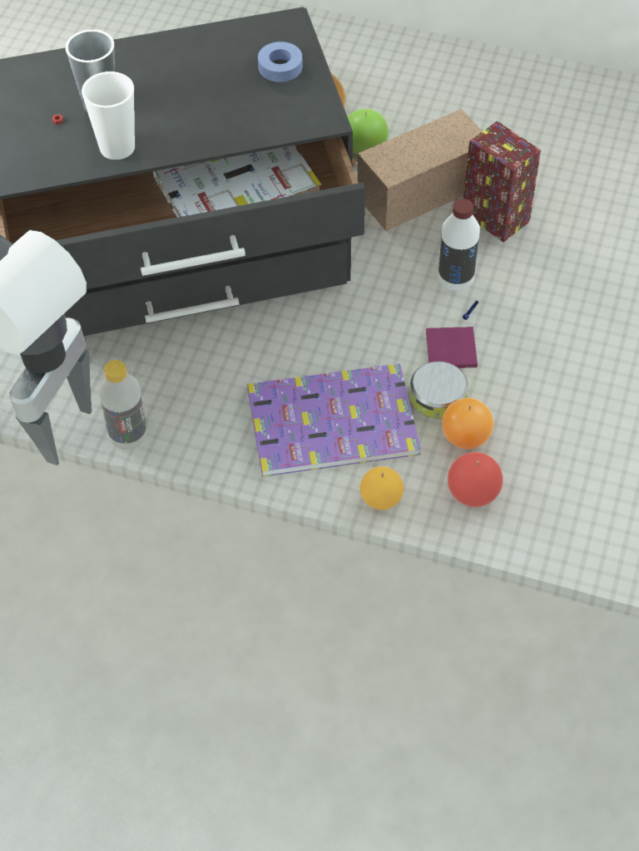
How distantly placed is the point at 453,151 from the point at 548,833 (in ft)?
3.683

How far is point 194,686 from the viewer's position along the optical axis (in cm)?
259.3

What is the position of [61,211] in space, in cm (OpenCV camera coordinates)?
(-36.9, -30.6, 211.4)

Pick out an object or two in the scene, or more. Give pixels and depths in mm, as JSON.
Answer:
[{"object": "book", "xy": [332, 420], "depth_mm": 2149}, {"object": "can", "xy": [437, 387], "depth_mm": 2155}]

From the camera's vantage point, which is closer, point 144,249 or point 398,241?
point 144,249

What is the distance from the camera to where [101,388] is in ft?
6.741

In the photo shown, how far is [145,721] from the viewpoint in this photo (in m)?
2.555

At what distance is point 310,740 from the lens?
8.310ft

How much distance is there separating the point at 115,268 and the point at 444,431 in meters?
0.517

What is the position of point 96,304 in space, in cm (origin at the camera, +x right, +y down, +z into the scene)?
(-33.1, -18.0, 220.0)

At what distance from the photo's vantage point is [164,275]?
7.202 feet

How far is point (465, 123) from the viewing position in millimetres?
2378

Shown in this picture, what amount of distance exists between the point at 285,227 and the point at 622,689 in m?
1.082

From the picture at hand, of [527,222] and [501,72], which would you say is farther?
[501,72]

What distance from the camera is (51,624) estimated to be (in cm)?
266.5

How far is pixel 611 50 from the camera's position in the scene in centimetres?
256.2

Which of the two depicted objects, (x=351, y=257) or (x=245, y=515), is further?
(x=245, y=515)

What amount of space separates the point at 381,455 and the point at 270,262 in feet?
1.135
